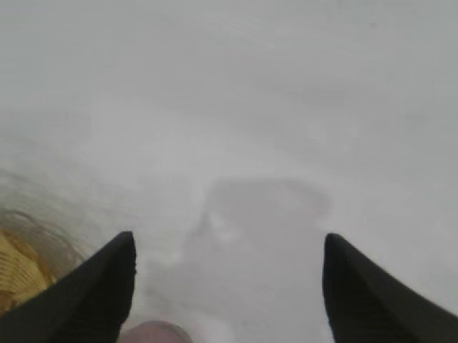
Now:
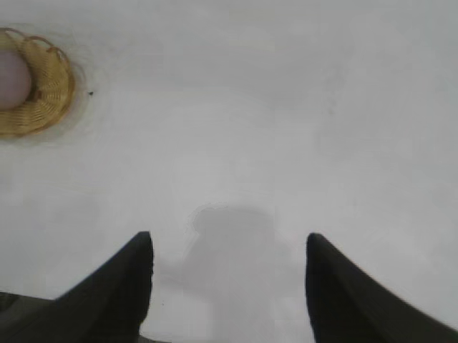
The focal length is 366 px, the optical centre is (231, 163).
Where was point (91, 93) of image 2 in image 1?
hidden
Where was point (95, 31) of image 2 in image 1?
[110, 217]
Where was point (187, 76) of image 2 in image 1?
[235, 317]
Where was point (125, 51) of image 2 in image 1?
[148, 257]
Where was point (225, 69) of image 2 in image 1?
[300, 318]
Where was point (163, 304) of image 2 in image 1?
out of view
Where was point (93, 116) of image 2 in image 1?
out of view
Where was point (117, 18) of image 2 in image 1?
[145, 201]
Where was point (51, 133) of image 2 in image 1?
out of view
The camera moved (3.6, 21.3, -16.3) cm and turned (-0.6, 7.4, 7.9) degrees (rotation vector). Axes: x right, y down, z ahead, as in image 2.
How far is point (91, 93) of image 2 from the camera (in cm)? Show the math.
Same point in image 1: hidden, so can't triangulate
Depth ≈ 42.8 cm
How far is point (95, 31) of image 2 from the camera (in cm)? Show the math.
Same point in image 1: (110, 217)
Lens distortion: small
Without the rotation = (110, 217) rotated by (0.6, -7.4, -7.9) degrees = (64, 236)
Disparity in y = 236 − 31 = 205 px
Pixels from centre = 236 − 163 = 73 px
Depth = (focal length × move down − pixels from centre × move ahead) ÷ disparity = (366 × 21.3 − 73 × (-16.3)) ÷ 205 = (7795.8 − (-1189.9)) ÷ 205 = 8985.7 ÷ 205 = 43.8 cm
